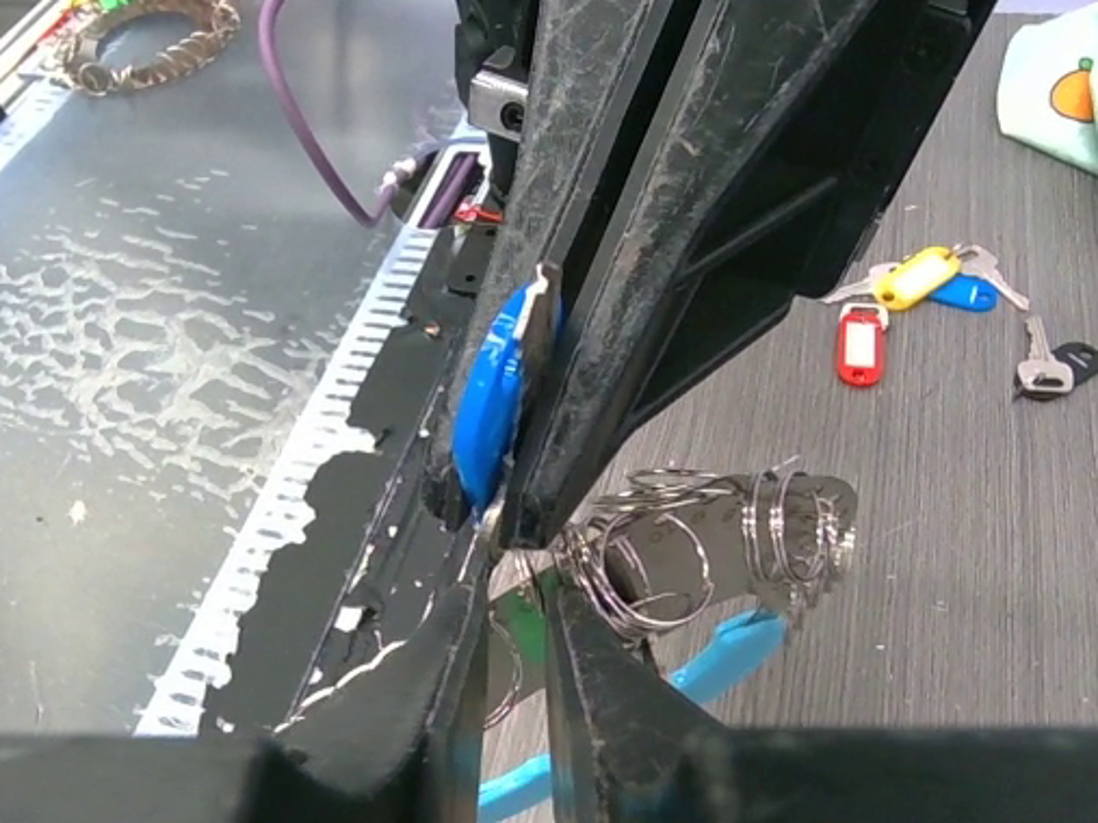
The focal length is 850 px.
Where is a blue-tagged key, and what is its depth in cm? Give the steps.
Location: (964, 293)
Edge pixels: (941, 286), (998, 300)
Size in pixels = √((998 - 941)² + (300 - 286)²) = 59 px
True size ≈ 3.0 cm
Depth = focal length · true size / size in pixels = 850 · 3.0 / 59 = 43.2 cm
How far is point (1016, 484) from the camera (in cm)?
39.3
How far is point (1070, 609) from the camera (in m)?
0.357
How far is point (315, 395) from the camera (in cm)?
46.8
